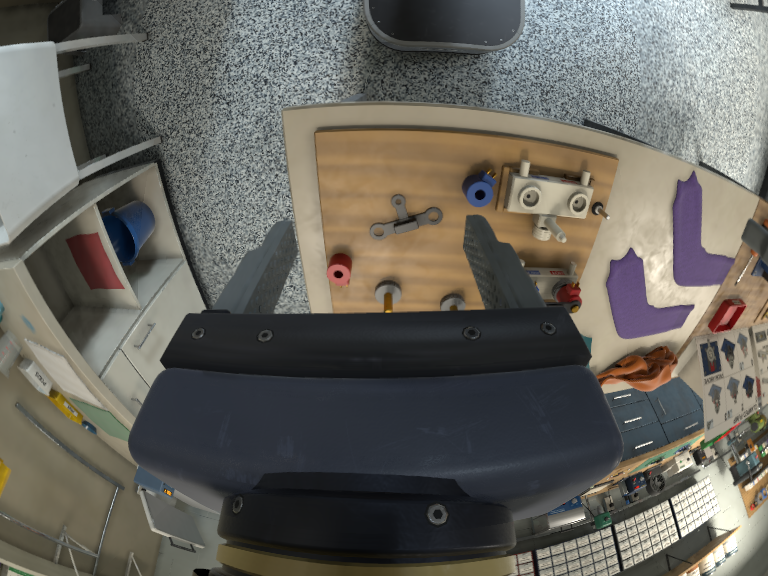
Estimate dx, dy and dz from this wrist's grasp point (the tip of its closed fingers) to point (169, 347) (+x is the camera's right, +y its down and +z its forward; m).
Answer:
(-0.055, 0.045, -0.091)

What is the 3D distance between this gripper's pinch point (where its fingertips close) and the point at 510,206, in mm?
252

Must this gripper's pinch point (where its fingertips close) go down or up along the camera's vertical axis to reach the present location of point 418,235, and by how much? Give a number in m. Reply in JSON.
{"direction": "up", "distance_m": 0.039}

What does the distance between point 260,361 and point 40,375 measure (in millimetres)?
1553

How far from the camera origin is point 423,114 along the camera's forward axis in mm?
313

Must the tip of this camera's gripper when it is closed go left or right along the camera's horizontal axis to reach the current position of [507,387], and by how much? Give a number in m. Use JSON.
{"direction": "right", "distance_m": 0.028}

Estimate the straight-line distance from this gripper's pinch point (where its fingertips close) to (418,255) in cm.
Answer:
26.3

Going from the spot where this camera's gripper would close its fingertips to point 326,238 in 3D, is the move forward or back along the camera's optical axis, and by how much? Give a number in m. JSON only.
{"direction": "forward", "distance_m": 0.243}

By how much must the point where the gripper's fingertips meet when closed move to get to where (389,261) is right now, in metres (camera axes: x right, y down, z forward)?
(0.010, -0.007, 0.265)

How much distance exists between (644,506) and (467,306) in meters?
2.702

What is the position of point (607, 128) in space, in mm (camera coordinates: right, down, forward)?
(839, -599, 859)

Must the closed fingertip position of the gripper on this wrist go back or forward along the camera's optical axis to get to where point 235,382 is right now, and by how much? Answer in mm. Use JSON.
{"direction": "back", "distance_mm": 100}

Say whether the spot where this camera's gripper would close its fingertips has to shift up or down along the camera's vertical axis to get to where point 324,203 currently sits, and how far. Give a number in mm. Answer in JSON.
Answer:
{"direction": "up", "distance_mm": 76}

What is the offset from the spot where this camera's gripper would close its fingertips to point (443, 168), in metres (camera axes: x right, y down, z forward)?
(0.072, -0.111, 0.183)

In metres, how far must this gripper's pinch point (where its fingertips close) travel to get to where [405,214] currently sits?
0.228

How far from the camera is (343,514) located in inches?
1.35

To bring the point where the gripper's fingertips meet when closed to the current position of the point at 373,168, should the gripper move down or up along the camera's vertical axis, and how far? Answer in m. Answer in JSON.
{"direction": "up", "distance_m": 0.110}

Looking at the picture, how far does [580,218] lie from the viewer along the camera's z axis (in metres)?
0.367

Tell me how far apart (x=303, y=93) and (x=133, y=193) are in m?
0.920

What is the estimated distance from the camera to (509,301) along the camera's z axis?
10.0cm
